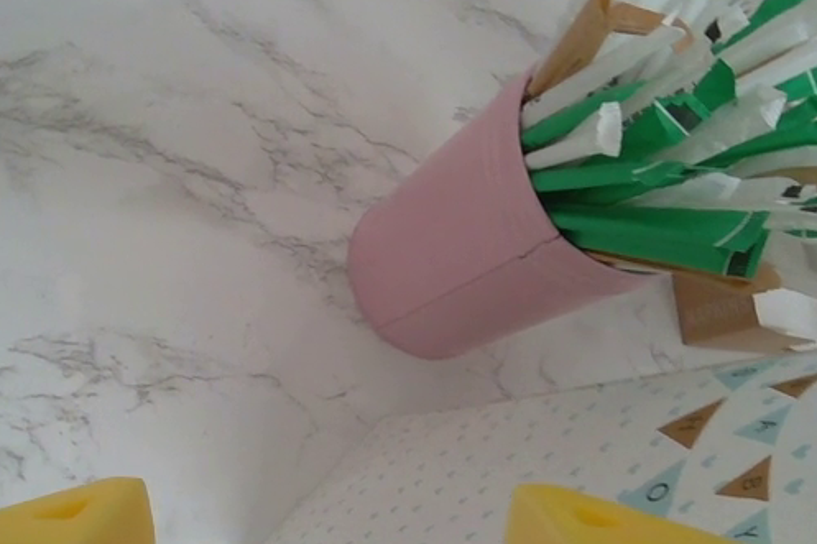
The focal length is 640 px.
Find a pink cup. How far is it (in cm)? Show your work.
Location: (461, 267)
Edge pixels: (428, 159), (519, 329)
Apparent size = √((519 - 428)² + (329 - 159)²) = 193 px
Real size ≈ 9.2 cm
Distance = focal length · real size / apparent size = 640 · 9.2 / 193 = 30.5 cm
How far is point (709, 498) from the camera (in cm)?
12.7
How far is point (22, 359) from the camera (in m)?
0.30
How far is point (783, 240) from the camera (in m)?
0.18
